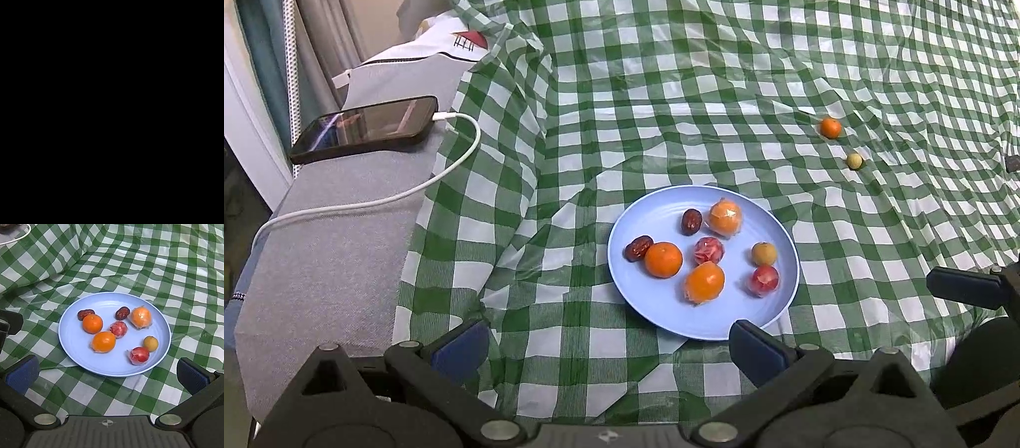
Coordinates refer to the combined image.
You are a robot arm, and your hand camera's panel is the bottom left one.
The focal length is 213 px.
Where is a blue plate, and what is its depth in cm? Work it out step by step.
Location: (76, 353)
Endpoints: (58, 329), (170, 340)
Size in pixels = sqrt((170 - 58)**2 + (340 - 329)**2) = 113 px
Physical size ~ 19.8 cm
Distance = focal length * physical size / size in pixels = 213 * 19.8 / 113 = 37.3 cm
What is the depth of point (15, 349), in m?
0.340
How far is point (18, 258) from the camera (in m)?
0.405
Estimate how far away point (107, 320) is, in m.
0.413
